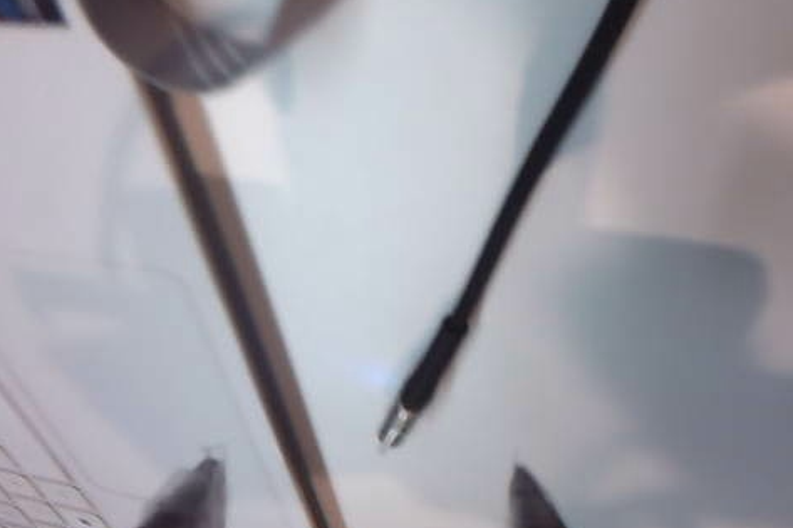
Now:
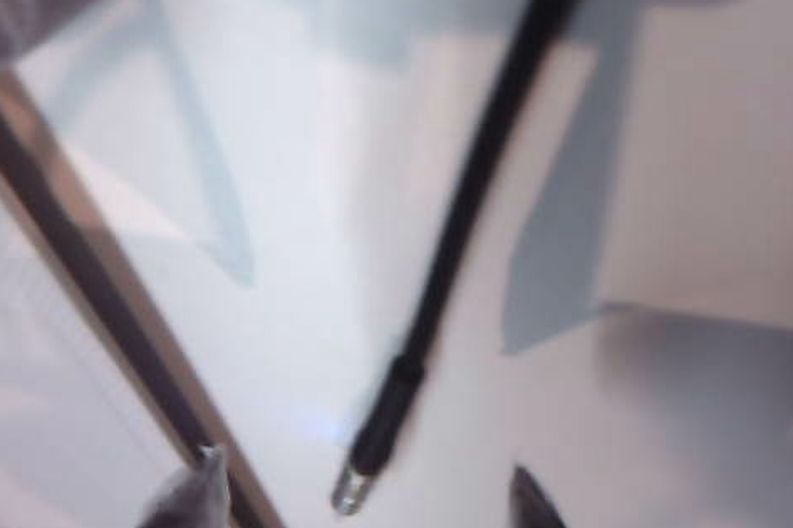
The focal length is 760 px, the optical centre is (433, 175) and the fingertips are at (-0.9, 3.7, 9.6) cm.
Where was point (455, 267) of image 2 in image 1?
[500, 250]
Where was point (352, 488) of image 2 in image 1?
[399, 421]
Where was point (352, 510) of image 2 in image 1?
[396, 442]
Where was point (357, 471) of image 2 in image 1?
[405, 406]
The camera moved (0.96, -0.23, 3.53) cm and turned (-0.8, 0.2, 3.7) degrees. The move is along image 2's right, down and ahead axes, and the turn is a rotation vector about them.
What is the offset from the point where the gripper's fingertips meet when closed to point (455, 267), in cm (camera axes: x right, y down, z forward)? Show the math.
Match in image 1: (500, 250)
Lens distortion: small
With the camera's turn undone = (500, 250) rotated by (0.8, -0.2, -3.7) degrees = (502, 235)
Disparity in x = 502 − 455 = 47 px
Pixels from centre = 502 − 433 = 69 px
Depth = (focal length × move right − pixels from centre × move ahead) ÷ disparity = (760 × 0.96 − 69 × 3.53) ÷ 47 = (729.6 − 243.57) ÷ 47 = 486.03 ÷ 47 = 10.3 cm
Right of the camera = (x − centre x) × depth ÷ focal length = (455 − 433) × 10.3 ÷ 760 = 0.3 cm
Down from the camera = (y − centre y) × depth ÷ focal length = (267 − 175) × 10.3 ÷ 760 = 1.2 cm
From the fingertips = (right, down, depth) − fingertips = (0.3, 1.2, 10.3) − (-0.9, 3.7, 9.6) = (1.2, -2.5, 0.7) cm
If I closed now, would that point be between the fingertips? no
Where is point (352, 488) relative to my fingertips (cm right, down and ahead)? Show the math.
Match in image 1: (399, 421)
Lens distortion: small
With the camera's turn undone = (399, 421) rotated by (0.8, -0.2, -3.7) degrees = (412, 411)
Disparity in y = 411 − 488 = -77 px
Pixels from centre = 411 − 175 = 236 px
Depth = (focal length × move down − pixels from centre × move ahead) ÷ disparity = (760 × (-0.23) − 236 × 3.53) ÷ (-77) = (-174.8 − 833.08) ÷ (-77) = -1007.88 ÷ (-77) = 13.1 cm
Right of the camera = (x − centre x) × depth ÷ focal length = (352 − 433) × 13.1 ÷ 760 = -1.4 cm
Down from the camera = (y − centre y) × depth ÷ focal length = (488 − 175) × 13.1 ÷ 760 = 5.4 cm
From the fingertips = (right, down, depth) − fingertips = (-1.4, 5.4, 13.1) − (-0.9, 3.7, 9.6) = (-0.5, 1.7, 3.5) cm
If I closed now, would that point be between the fingertips? no
